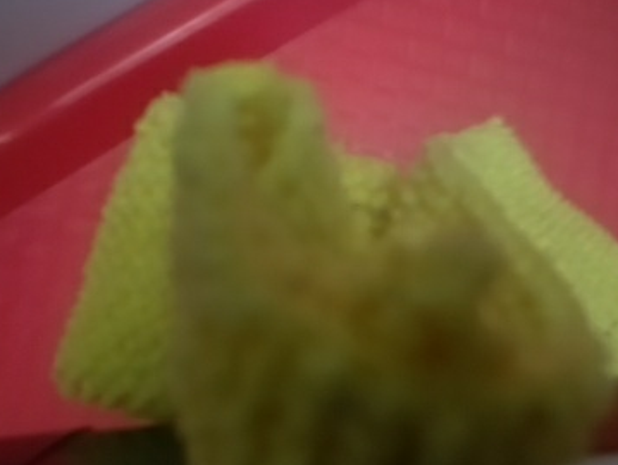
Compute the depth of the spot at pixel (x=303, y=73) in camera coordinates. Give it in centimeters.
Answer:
14.2 cm
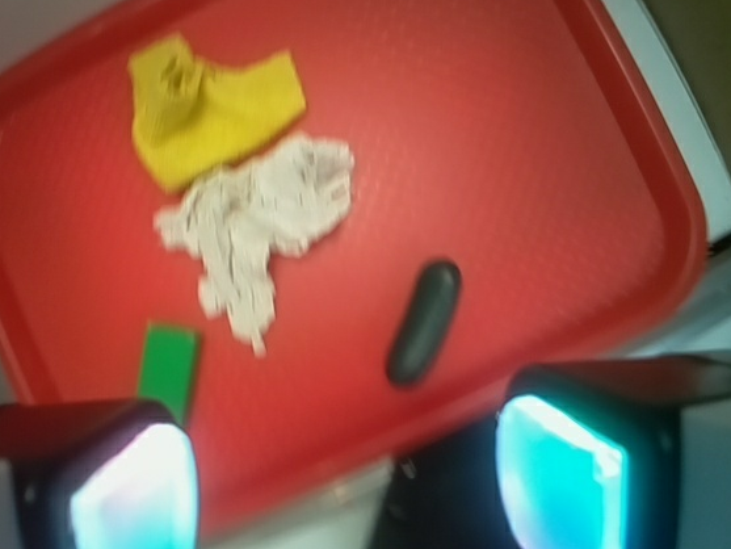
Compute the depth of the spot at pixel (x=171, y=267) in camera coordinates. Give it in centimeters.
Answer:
24.4 cm
